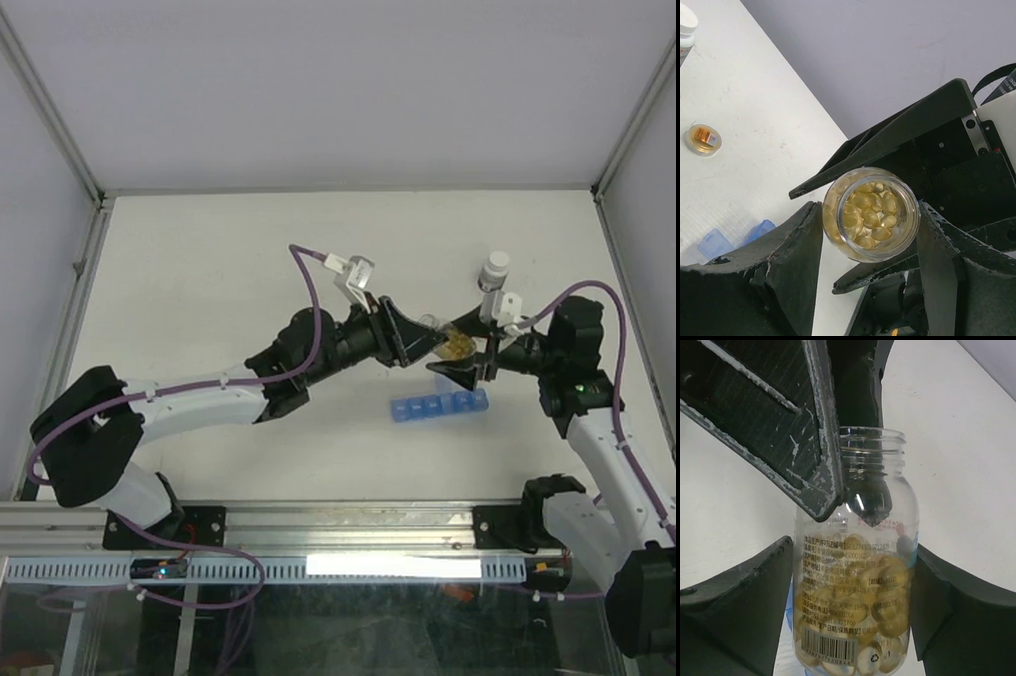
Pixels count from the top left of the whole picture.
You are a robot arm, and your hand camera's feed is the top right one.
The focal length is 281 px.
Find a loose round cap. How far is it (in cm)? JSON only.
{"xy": [702, 138], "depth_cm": 34.5}
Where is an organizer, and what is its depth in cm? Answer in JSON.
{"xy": [714, 244], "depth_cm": 28.3}
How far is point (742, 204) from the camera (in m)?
0.36
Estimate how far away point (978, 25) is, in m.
0.50
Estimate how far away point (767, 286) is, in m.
0.06
